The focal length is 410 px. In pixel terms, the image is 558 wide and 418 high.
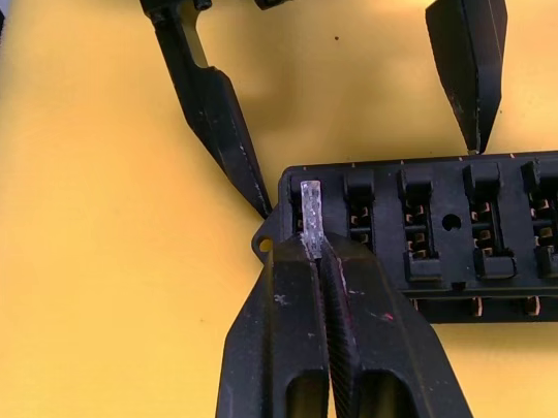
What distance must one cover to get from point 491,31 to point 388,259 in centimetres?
7.5

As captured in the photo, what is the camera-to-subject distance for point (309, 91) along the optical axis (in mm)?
158

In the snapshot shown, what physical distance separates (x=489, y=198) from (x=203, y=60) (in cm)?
10.0

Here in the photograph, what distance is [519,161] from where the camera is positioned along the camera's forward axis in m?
0.112

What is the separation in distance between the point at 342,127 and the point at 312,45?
0.037 meters

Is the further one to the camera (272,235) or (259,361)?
(272,235)

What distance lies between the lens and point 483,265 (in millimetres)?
109

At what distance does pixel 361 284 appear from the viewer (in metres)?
0.071

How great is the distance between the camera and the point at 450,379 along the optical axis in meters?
0.058

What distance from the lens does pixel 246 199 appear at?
13.7cm

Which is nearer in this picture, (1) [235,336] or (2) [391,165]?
(1) [235,336]

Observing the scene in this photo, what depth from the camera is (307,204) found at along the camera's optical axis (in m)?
0.106

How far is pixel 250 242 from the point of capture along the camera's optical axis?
0.463 feet

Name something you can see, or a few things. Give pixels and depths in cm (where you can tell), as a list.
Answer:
- fuse box (443, 234): 11.5 cm
- clear grey fuse (311, 213)

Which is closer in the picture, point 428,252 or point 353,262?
point 353,262

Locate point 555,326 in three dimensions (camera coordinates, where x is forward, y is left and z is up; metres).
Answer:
(0.125, -0.086, -0.037)

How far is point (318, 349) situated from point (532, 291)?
0.263 feet

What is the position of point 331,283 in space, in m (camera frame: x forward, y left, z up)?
(0.075, -0.010, -0.014)
